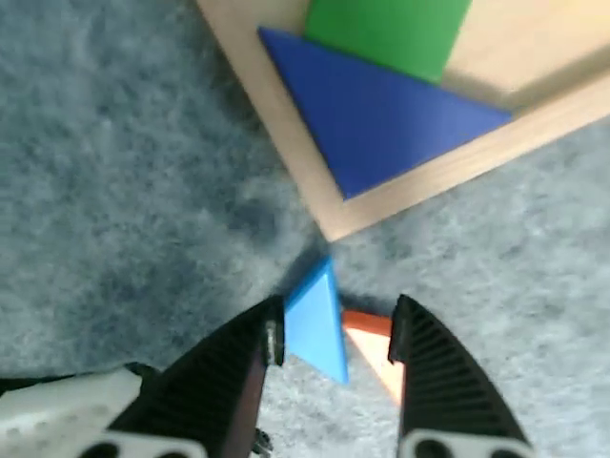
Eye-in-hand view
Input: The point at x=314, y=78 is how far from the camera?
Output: approx. 10.6 centimeters
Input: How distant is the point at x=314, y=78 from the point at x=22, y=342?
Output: approx. 13.3 centimeters
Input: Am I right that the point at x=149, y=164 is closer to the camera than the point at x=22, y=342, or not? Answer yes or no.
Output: yes
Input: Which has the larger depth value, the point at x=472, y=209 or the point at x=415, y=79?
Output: the point at x=472, y=209
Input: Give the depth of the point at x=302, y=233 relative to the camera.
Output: approx. 13.1 centimeters
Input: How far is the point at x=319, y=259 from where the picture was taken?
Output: approx. 13.4 centimeters
